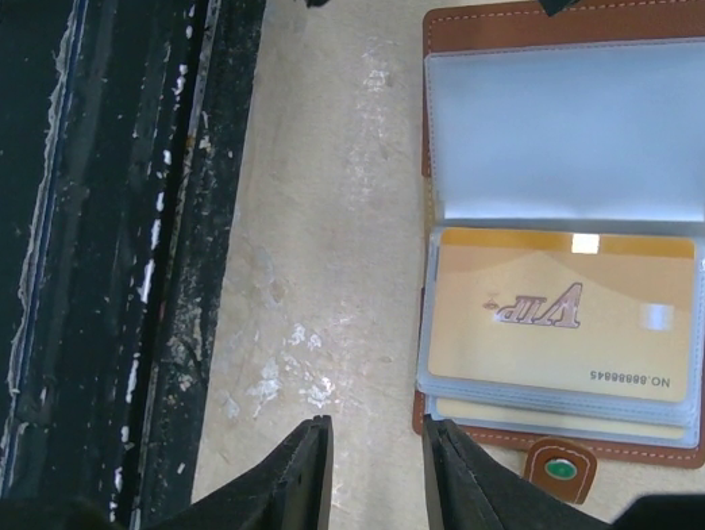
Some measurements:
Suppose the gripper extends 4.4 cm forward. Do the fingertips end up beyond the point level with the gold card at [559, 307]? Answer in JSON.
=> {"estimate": false}
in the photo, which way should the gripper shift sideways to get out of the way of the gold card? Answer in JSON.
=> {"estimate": "left"}
